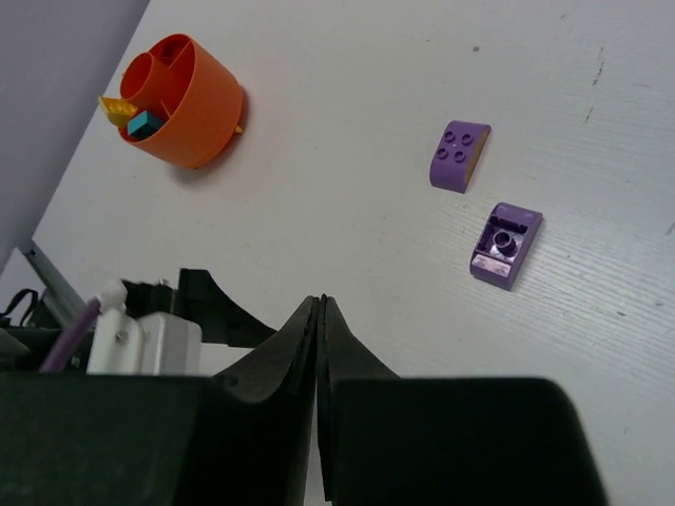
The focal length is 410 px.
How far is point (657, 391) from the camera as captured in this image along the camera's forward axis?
0.839 feet

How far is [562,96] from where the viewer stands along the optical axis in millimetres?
334

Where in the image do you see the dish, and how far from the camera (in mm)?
(206, 105), 483 mm

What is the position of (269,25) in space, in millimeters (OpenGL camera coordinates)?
(-95, 325, -570)

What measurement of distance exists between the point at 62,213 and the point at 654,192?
2.873 feet

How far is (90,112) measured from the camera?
0.83 meters

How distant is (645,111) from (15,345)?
429 millimetres

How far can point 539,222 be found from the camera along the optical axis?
1.023 feet

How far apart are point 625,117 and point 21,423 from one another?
0.38m

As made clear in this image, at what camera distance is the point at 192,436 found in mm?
32

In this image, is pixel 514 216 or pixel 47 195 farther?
pixel 47 195

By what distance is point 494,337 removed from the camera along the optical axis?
0.32 metres

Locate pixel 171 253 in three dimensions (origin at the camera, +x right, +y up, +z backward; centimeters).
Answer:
(-22.4, 0.8, -55.3)

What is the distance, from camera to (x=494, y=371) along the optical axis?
1.012 ft

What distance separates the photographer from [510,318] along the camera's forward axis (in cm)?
31.2

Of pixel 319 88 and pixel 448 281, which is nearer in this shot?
pixel 448 281

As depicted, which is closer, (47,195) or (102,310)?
(102,310)

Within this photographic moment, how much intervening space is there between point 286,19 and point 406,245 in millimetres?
383
